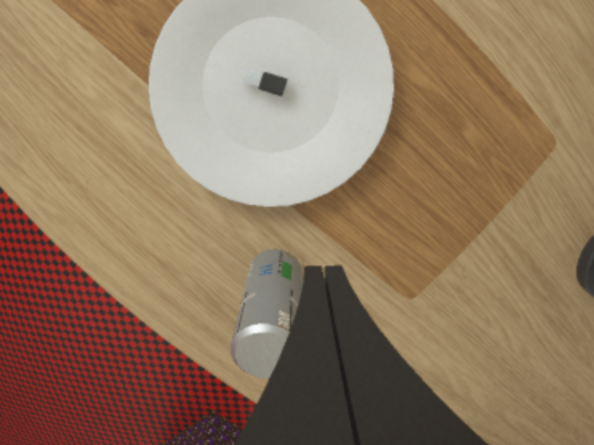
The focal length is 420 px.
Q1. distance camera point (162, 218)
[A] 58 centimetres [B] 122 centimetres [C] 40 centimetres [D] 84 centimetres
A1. [C]

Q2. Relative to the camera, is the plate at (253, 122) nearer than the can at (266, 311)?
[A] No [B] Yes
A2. [A]

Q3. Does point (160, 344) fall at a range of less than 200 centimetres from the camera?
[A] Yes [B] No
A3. [A]

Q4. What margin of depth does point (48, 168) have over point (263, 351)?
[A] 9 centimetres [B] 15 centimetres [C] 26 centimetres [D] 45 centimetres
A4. [A]

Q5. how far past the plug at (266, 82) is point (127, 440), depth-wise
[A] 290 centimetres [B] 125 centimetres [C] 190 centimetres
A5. [B]

